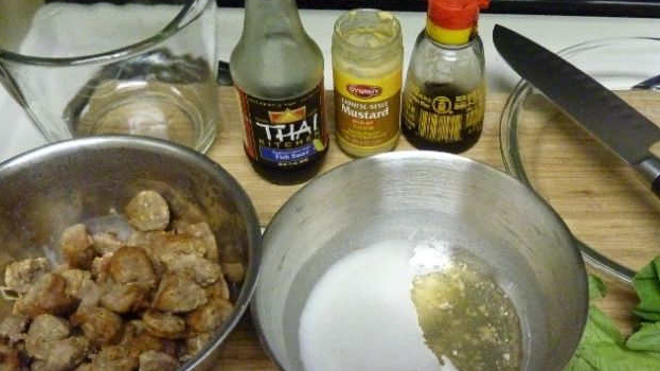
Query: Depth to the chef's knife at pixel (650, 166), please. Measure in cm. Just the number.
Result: 55.8
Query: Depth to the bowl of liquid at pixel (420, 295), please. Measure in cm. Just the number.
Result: 52.9
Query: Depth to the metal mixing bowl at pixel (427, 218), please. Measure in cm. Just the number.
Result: 55.7
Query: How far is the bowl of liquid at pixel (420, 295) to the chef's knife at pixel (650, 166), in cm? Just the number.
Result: 15.9
